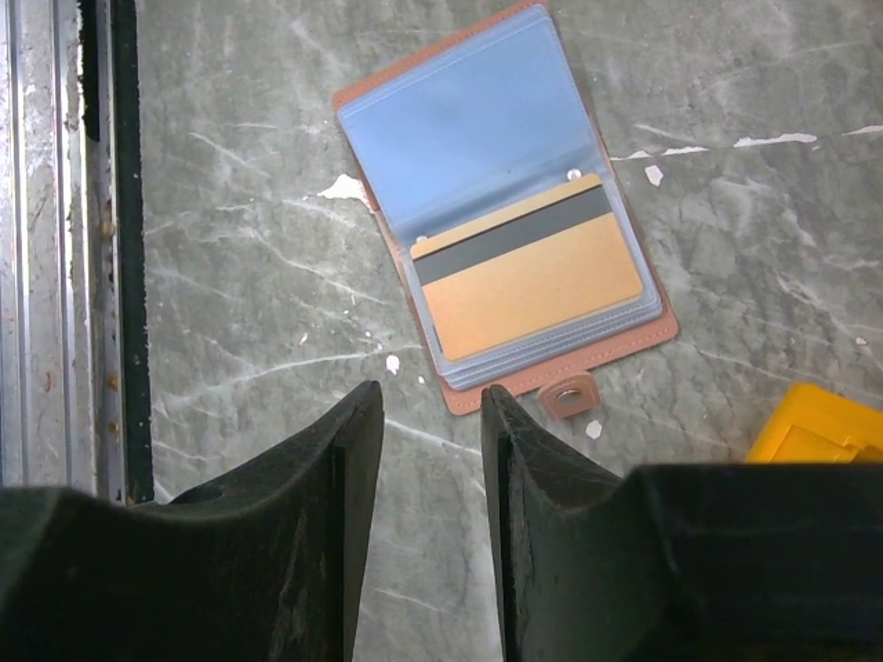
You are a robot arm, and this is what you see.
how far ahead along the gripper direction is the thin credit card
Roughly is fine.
0.08 meters
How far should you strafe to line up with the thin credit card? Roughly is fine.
right 0.04 meters
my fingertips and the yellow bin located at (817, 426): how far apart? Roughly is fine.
0.13 meters
